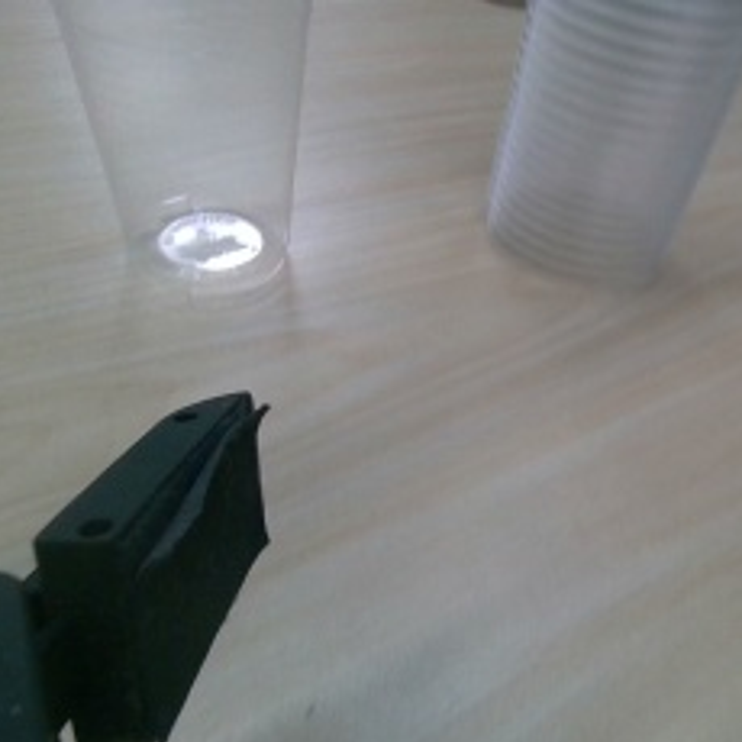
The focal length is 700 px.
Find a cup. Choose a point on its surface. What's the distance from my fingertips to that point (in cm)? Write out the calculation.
Where the fingertips would meet: pixel (511, 434), depth ≈ 11.4 cm
Cup: pixel (630, 62), depth ≈ 19.4 cm
Forward = object depth - fingertip depth = 19.4 - 11.4 = 8.0 cm
Right of the fingertips ≈ 4.0 cm
Down from the fingertips ≈ -9.8 cm
Distance = √(forward² + right² + down²) = √(8.0² + 4.0² + (-9.8)²) = 13.3 cm
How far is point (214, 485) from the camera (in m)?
0.082
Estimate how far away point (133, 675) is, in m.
0.067
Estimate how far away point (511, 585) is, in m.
0.161
